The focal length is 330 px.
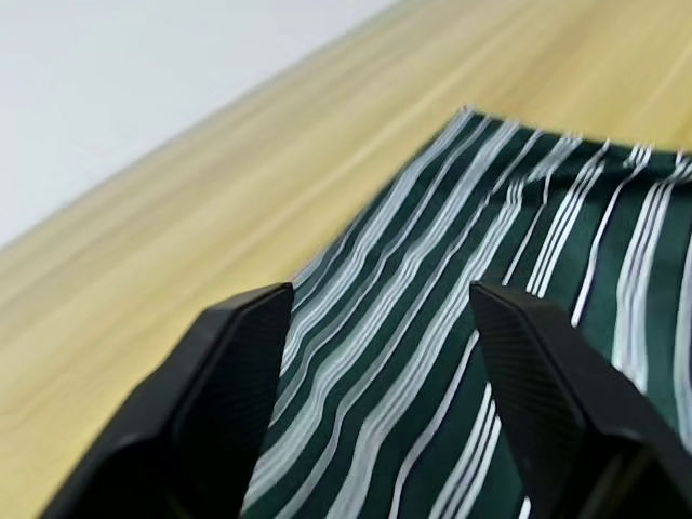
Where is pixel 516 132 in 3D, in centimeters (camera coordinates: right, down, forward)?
(13.2, -11.7, 26.5)

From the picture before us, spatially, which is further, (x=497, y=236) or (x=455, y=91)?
(x=455, y=91)

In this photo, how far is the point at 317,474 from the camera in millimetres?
164

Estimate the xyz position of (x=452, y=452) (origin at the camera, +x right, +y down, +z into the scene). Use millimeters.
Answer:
(47, 82, 154)

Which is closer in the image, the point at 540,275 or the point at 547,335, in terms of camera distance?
the point at 547,335

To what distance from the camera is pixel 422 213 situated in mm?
254

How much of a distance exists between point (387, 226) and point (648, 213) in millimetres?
160

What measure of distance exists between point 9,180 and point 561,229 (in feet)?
1.932

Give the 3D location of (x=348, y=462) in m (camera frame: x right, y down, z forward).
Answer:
(-0.002, 0.093, 0.165)

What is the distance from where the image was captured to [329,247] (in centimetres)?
26.1

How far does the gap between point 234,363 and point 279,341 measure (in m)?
0.024

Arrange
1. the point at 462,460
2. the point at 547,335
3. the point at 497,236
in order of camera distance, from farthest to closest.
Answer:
the point at 497,236
the point at 462,460
the point at 547,335

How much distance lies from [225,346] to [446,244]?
0.639 ft

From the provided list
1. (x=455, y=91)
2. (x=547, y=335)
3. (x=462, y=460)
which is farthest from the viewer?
(x=455, y=91)

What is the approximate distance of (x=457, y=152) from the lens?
0.277m

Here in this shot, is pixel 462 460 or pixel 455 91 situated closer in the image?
pixel 462 460

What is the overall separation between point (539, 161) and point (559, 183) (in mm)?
25

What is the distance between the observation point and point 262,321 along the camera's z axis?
0.077 metres

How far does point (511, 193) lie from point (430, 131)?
12.7 centimetres

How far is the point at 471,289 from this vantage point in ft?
0.312

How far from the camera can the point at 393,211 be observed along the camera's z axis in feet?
0.866

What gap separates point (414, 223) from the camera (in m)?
0.251

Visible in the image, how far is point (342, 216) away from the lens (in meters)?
0.280
